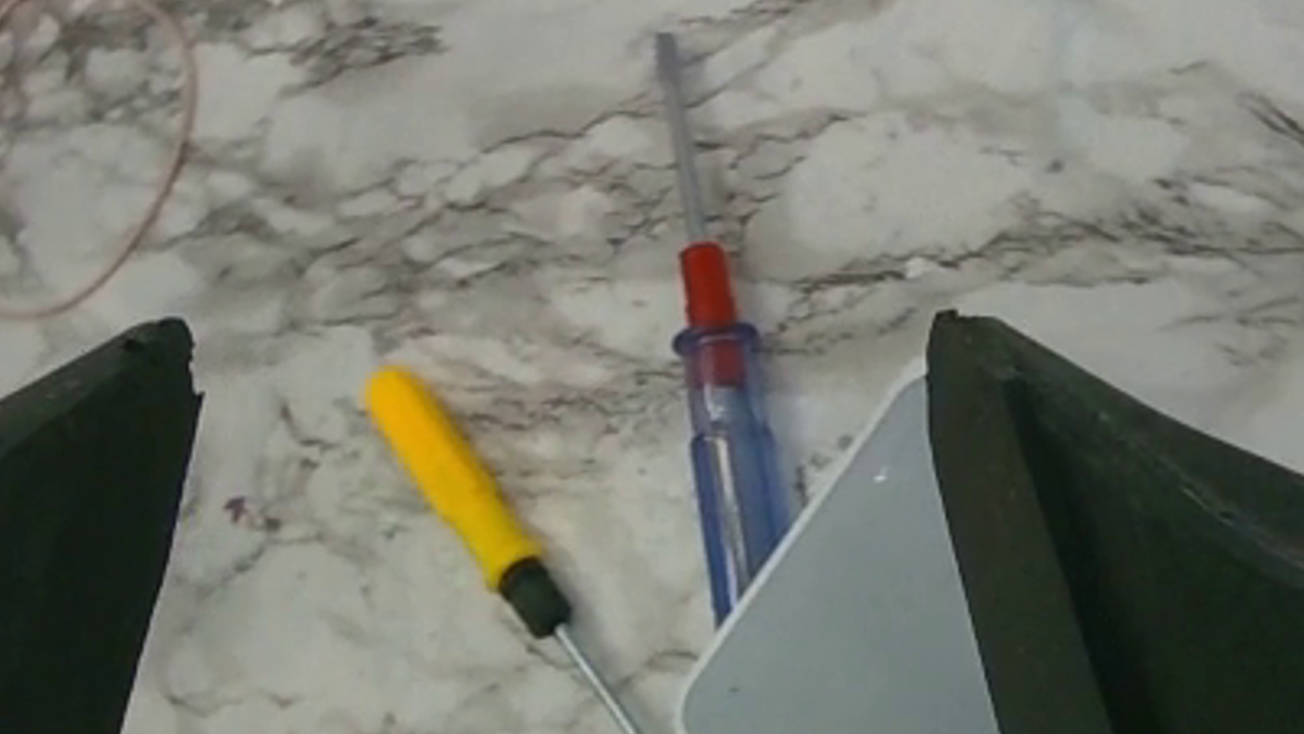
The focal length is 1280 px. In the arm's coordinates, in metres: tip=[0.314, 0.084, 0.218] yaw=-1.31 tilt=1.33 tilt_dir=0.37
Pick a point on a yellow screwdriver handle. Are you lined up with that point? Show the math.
Yellow screwdriver handle: pixel (422, 432)
Going straight down, the gripper lands at: (907, 544)
Offset right in the picture ≈ -0.149 m
Offset up in the picture ≈ 0.049 m
Picture right, in the arm's axes = (cos(yaw), sin(yaw)) = (cos(-1.31), sin(-1.31)) = (0.258, -0.966)
Picture up, in the arm's axes = (-sin(yaw), cos(yaw)) = (0.966, 0.258)
Move = offset right × picture right + offset up × picture up = -0.149 × (0.258, -0.966) + 0.049 × (0.966, 0.258) = (0.009, 0.157) m
Goal = tip + move = (0.314, 0.084) + (0.009, 0.157) = (0.323, 0.241) m
Length of the move = √(0.009² + 0.157²) = 0.157 m
Lined up (within 0.02 m)? 0.157 ≥ 0.02, so no
